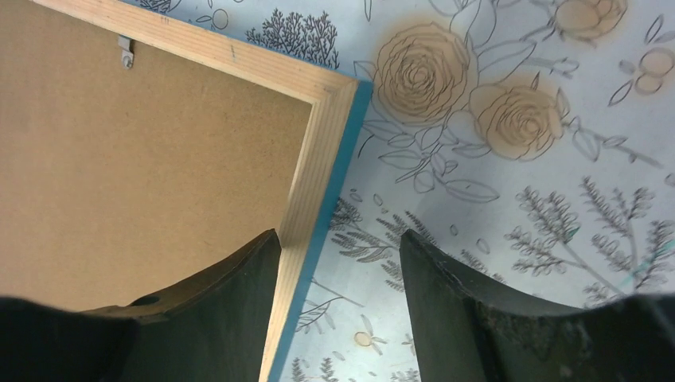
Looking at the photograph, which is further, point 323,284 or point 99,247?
point 99,247

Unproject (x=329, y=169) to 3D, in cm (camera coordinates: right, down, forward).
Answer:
(-0.5, -1.0, 14.4)

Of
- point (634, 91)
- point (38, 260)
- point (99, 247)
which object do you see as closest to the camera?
point (634, 91)

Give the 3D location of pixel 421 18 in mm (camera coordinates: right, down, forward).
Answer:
(31, -67, 130)

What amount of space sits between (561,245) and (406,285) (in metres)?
0.06

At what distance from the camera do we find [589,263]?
128mm

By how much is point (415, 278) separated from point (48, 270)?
0.27 meters

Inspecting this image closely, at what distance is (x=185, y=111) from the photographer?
17.3 centimetres

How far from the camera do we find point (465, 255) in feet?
0.47

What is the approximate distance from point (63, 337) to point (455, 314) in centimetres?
7.0

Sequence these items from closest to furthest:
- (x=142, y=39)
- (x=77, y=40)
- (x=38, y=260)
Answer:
(x=142, y=39) < (x=77, y=40) < (x=38, y=260)

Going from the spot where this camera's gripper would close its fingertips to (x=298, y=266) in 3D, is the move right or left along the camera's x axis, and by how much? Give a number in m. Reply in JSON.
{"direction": "left", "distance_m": 0.019}

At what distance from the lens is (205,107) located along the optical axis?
0.17 metres

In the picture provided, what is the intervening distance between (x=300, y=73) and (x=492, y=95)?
0.07 m

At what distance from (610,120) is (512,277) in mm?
67

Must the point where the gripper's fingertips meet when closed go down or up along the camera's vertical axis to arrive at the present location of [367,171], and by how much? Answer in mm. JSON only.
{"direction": "up", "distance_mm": 29}

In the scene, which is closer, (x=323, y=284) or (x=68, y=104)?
(x=323, y=284)

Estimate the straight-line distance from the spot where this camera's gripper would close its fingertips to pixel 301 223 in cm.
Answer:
1.8

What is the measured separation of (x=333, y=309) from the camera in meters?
0.18

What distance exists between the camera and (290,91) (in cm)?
13.9

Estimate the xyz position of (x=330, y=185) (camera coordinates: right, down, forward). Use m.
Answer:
(-0.004, -0.004, 0.149)

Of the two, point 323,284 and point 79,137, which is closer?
point 323,284

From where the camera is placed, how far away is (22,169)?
22.5cm

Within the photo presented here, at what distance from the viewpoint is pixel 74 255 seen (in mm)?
228

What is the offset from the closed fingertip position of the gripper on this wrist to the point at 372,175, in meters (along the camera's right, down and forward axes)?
(0.015, -0.027, 0.003)

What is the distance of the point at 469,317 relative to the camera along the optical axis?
68 millimetres

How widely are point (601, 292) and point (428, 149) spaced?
8.5cm
